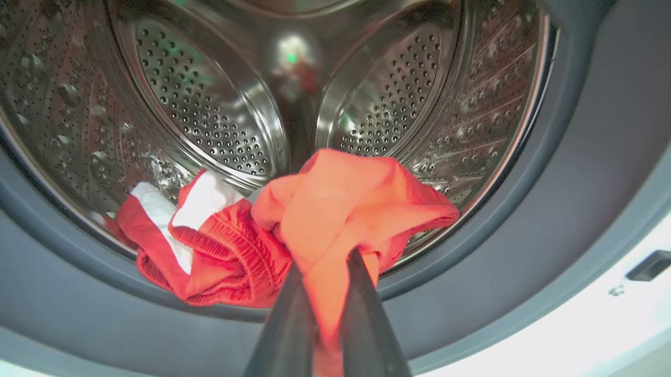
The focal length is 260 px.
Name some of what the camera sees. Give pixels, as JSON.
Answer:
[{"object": "steel drum", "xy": [209, 104]}]

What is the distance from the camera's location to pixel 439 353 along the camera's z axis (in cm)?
15.3

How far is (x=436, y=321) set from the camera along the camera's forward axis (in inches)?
6.52
